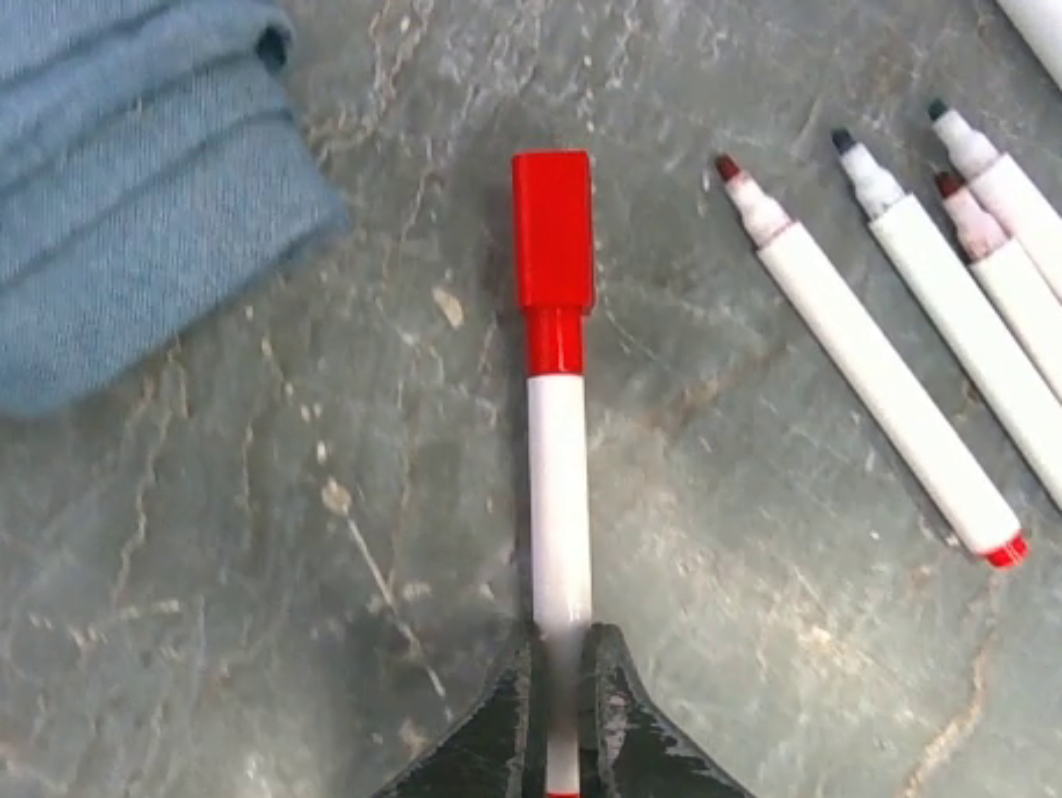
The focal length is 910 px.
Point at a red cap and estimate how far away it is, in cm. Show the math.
Position in the image: (550, 179)
Edges: (550, 151), (558, 371)
Size in pixels = √((558 − 550)² + (371 − 151)²) = 220 px
Physical size ≈ 3.3 cm
Distance = focal length × physical size ÷ size in pixels = 910 × 3.3 ÷ 220 = 13.7 cm
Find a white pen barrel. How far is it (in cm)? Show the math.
Position in the image: (824, 298)
Edges: (779, 235), (1003, 548)
Size in pixels = √((1003 − 779)² + (548 − 235)²) = 385 px
Physical size ≈ 6.7 cm
Distance = focal length × physical size ÷ size in pixels = 910 × 6.7 ÷ 385 = 15.8 cm
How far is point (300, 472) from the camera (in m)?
0.146
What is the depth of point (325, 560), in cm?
14.7
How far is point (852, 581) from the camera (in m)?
0.162
